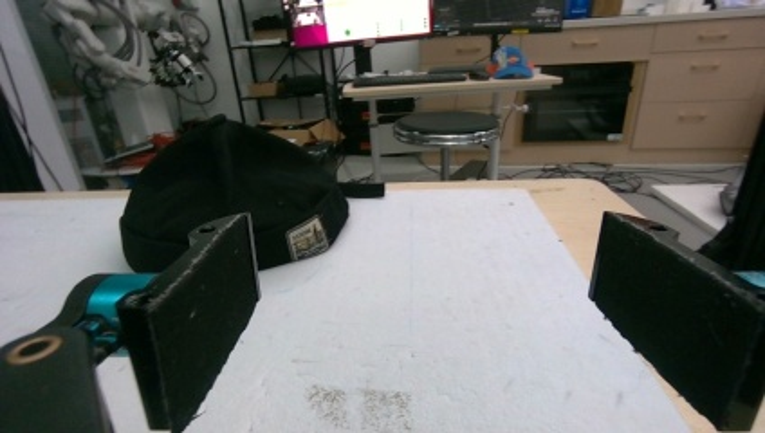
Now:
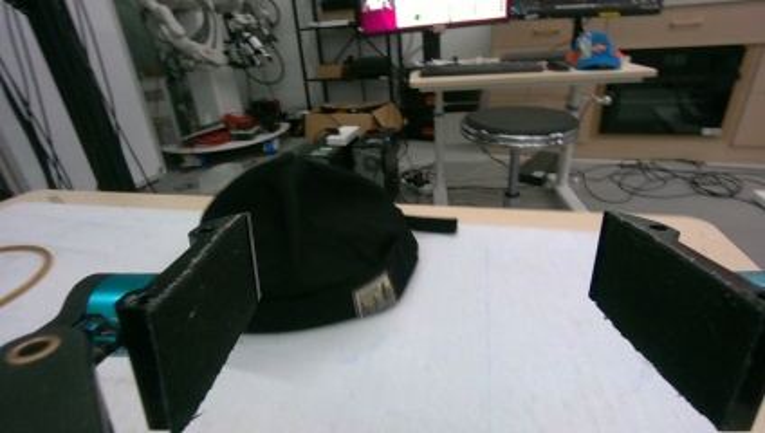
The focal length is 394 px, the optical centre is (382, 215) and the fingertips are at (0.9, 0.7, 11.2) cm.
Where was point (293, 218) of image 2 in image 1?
[226, 171]
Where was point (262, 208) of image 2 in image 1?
[195, 168]
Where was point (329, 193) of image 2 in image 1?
[261, 155]
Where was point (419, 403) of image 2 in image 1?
[350, 313]
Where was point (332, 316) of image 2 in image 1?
[271, 260]
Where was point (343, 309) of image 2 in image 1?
[280, 251]
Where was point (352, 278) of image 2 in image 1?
[286, 221]
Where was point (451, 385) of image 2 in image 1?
[379, 298]
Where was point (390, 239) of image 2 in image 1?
[321, 192]
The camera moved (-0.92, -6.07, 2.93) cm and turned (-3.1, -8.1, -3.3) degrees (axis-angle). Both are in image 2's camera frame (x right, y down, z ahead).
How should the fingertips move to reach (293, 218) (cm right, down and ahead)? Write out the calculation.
Same point in image 1: (226, 171)
Lens distortion: small
Corrected for the turn = (226, 171) rotated by (3.1, 8.1, 3.3) degrees = (290, 145)
Parallax in y = 145 - 218 = -73 px
Pixels from centre = 145 - 215 = -70 px
Depth = (focal length * move down - pixels from centre * move ahead) / parallax = (394 * (-6.07) - (-70) * 2.93) / (-73) = (-2391.58 - (-205.1)) / (-73) = -2186.48 / (-73) = 30.0 cm
Right of the camera = (x - centre x) * depth / focal length = (293 - 382) * 30.0 / 394 = -6.8 cm
Down from the camera = (y - centre y) * depth / focal length = (218 - 215) * 30.0 / 394 = 0.2 cm
Offset = (right, down, depth) - fingertips = (-6.8, 0.2, 30.0) - (0.9, 0.7, 11.2) = (-7.7, -0.5, 18.8) cm
Would closing now pinch that exact spot? no
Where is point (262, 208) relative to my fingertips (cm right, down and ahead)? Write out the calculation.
Same point in image 1: (195, 168)
Lens distortion: small
Corrected for the turn = (195, 168) rotated by (3.1, 8.1, 3.3) degrees = (262, 141)
Parallax in y = 141 - 208 = -67 px
Pixels from centre = 141 - 215 = -74 px
Depth = (focal length * move down - pixels from centre * move ahead) / parallax = (394 * (-6.07) - (-74) * 2.93) / (-67) = (-2391.58 - (-216.82)) / (-67) = -2174.76 / (-67) = 32.5 cm
Right of the camera = (x - centre x) * depth / focal length = (262 - 382) * 32.5 / 394 = -9.9 cm
Down from the camera = (y - centre y) * depth / focal length = (208 - 215) * 32.5 / 394 = -0.6 cm
Offset = (right, down, depth) - fingertips = (-9.9, -0.6, 32.5) - (0.9, 0.7, 11.2) = (-10.8, -1.3, 21.3) cm
Would closing now pinch that exact spot? no
